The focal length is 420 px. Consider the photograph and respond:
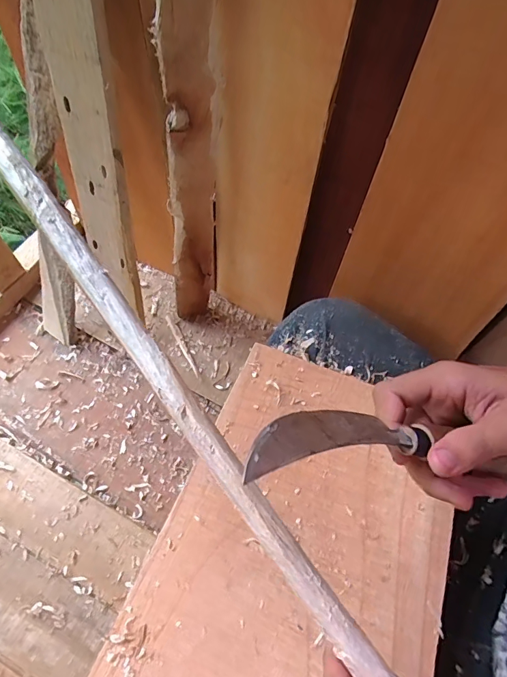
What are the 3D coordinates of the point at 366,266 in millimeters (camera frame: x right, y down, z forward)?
(126, -81, 471)

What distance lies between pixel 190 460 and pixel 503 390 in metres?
0.421

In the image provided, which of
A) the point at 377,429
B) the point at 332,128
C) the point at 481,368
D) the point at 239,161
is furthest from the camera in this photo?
the point at 239,161

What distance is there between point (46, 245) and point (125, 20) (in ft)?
0.904

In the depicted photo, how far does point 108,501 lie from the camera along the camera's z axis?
0.537 metres

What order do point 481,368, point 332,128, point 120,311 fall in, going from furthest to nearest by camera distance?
point 332,128 > point 481,368 > point 120,311

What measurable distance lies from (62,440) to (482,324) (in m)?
0.540

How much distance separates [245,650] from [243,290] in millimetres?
441

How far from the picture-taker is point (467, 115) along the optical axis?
299 millimetres

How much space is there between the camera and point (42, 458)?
21.94 inches

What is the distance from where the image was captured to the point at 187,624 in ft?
0.946

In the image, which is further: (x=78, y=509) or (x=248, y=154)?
(x=78, y=509)

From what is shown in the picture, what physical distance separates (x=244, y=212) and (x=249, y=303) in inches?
7.23

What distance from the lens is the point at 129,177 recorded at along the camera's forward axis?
0.534 metres

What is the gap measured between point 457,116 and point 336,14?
110 millimetres

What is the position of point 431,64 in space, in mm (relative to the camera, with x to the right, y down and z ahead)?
(120, -185, 286)

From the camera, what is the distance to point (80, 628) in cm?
47.5

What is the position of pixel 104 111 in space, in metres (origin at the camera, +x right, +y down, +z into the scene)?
(-0.140, -0.212, 0.389)

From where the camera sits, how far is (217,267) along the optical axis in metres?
0.616

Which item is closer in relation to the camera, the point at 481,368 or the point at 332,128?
the point at 481,368

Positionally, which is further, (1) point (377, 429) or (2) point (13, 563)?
(2) point (13, 563)

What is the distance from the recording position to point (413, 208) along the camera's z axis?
39.0cm

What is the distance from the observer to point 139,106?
0.445 m
